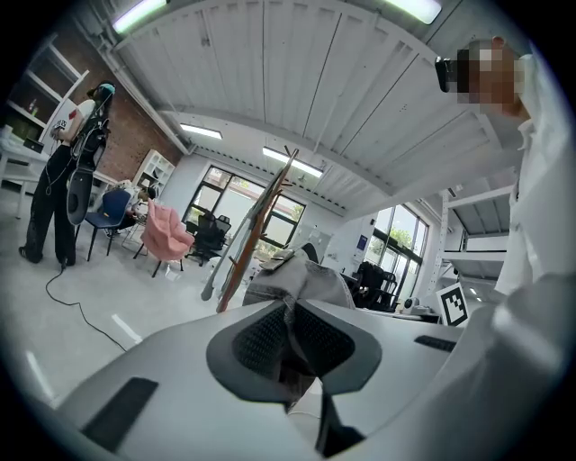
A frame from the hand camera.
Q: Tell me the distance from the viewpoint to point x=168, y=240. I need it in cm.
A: ~139.1 centimetres.
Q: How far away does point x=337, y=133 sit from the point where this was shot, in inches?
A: ~68.1 inches.
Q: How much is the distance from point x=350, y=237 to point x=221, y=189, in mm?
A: ~4389 millimetres.
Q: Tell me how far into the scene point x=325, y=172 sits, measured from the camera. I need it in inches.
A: ~110.3 inches.
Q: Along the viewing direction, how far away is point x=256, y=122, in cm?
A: ~204.1 centimetres.
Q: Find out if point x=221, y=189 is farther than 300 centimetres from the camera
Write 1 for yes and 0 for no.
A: 1
